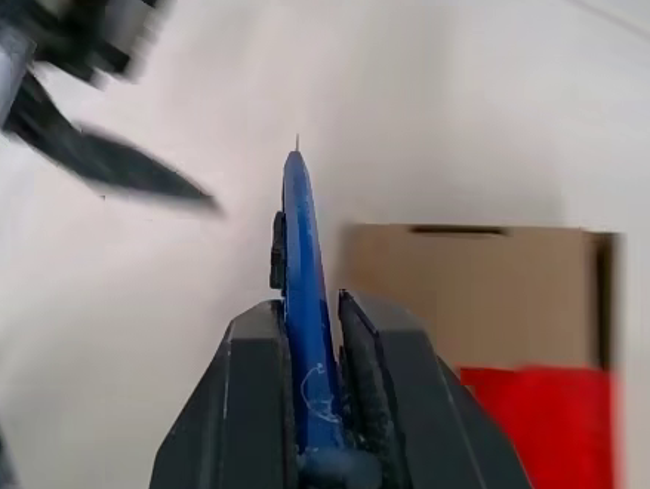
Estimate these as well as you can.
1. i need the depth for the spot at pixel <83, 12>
~177 mm
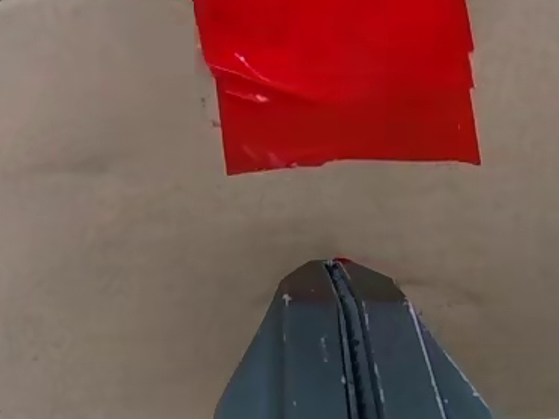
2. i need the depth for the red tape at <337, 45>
~107 mm
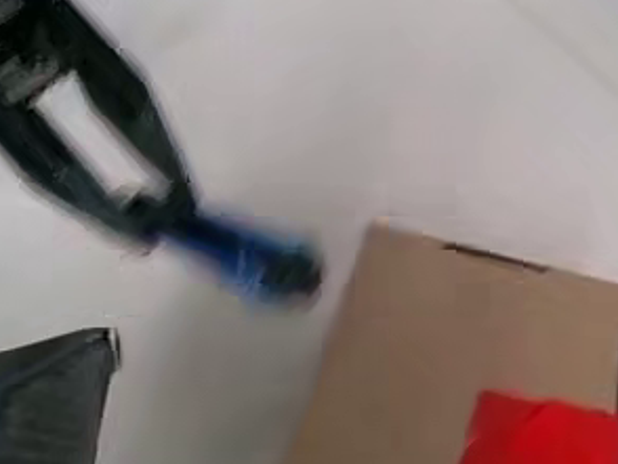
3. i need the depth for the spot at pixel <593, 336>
~243 mm
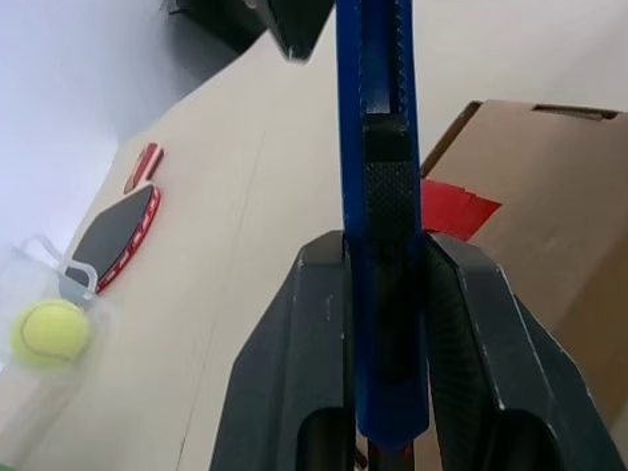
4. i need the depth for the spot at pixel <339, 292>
~71 mm
